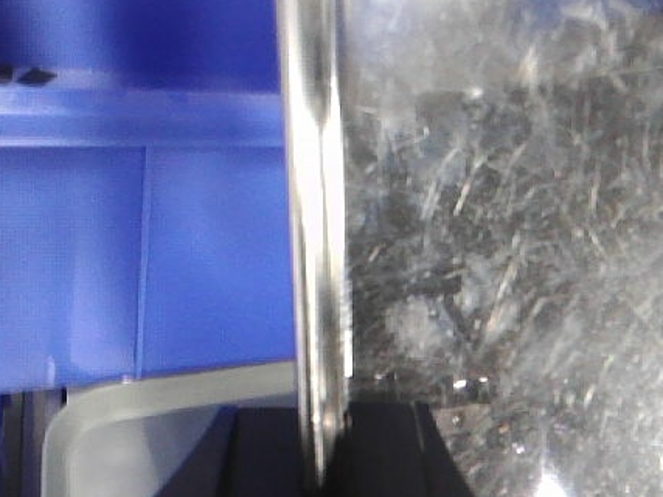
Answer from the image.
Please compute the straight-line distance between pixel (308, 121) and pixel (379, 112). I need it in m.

0.012 m

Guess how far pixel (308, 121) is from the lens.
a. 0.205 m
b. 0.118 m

b

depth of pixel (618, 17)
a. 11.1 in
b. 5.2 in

b

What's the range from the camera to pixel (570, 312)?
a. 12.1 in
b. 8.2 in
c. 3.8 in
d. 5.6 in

d

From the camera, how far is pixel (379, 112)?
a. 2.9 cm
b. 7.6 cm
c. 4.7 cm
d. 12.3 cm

d

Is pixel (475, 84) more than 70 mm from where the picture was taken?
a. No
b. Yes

b

